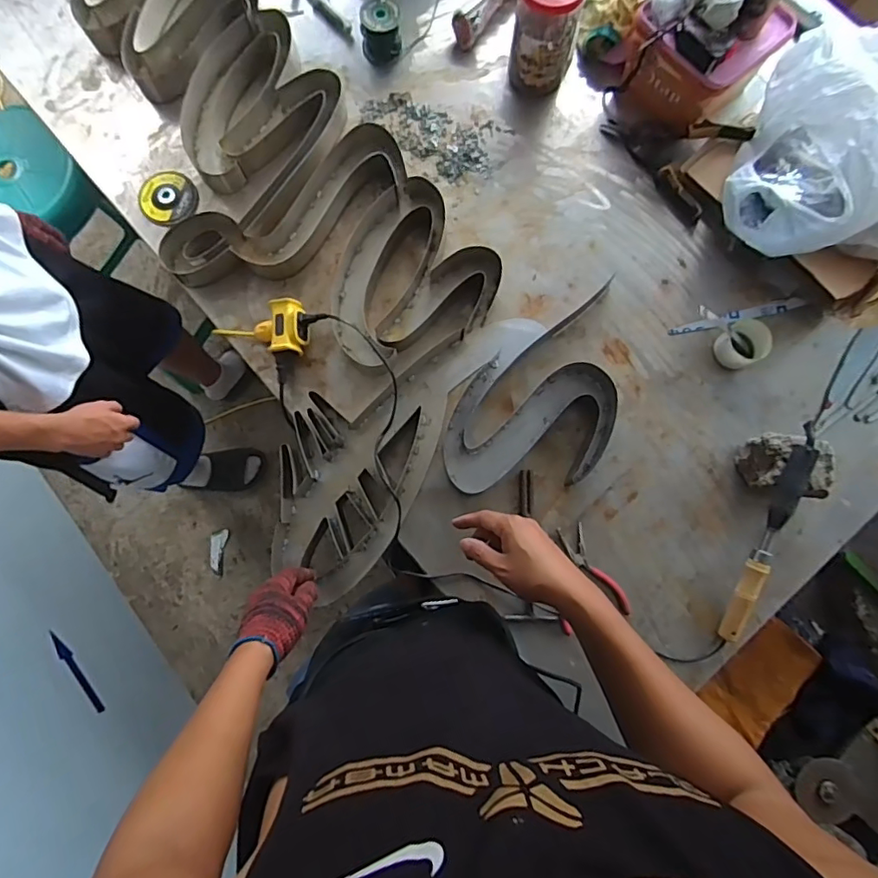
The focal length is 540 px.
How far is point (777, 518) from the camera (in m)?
0.742
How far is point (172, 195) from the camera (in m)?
0.910
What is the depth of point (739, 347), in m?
0.813
